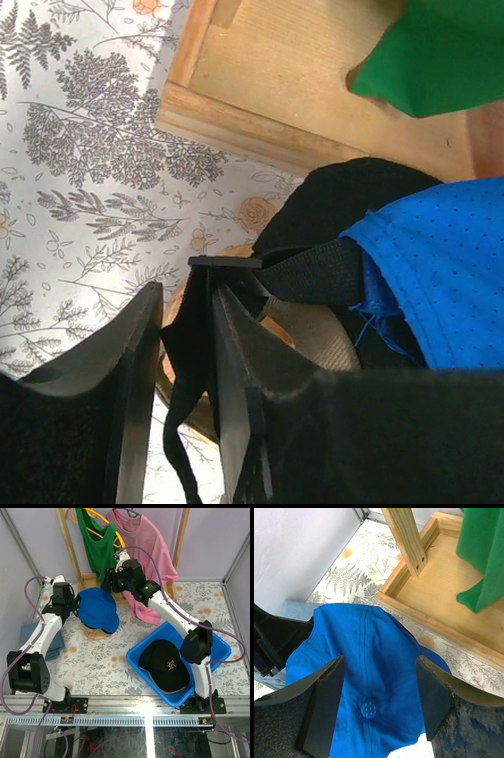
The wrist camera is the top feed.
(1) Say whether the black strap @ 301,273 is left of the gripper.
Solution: no
